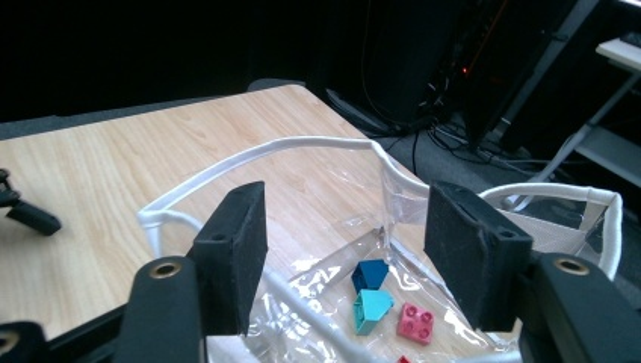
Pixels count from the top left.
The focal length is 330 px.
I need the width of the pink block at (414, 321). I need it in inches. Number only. 1.3
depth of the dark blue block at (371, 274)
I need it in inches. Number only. 13.2
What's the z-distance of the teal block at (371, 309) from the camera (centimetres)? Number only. 30.6
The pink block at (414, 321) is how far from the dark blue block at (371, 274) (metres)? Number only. 0.062
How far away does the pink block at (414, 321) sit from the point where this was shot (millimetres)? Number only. 327
